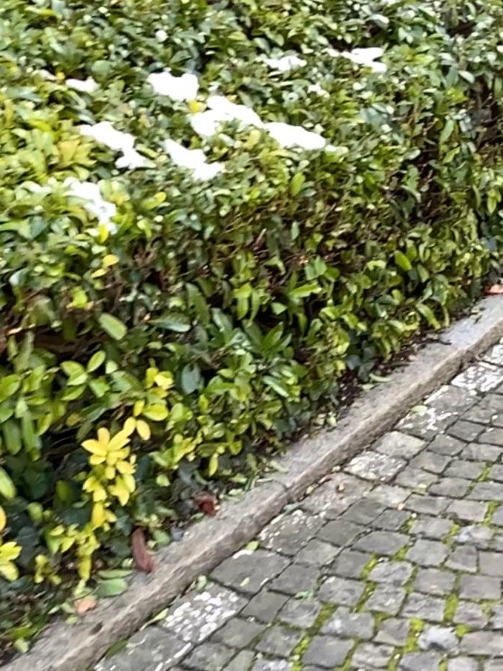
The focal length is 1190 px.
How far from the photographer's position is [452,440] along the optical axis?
3323 mm

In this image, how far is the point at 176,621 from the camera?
256 centimetres

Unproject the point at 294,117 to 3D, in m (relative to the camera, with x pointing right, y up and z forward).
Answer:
(0.12, 0.59, 3.30)

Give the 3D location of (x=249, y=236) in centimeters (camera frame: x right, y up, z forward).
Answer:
(-1, 25, 303)

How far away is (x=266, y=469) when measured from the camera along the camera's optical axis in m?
3.12

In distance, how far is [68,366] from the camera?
2.49 meters

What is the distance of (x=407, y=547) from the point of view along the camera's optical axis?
111 inches

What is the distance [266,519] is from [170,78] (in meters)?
1.18

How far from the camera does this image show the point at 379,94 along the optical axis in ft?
11.8

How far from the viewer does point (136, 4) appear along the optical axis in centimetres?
338

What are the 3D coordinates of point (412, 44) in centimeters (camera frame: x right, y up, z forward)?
(51, 92, 387)

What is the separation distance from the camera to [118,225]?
2626mm

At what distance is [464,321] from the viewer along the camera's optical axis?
407 centimetres
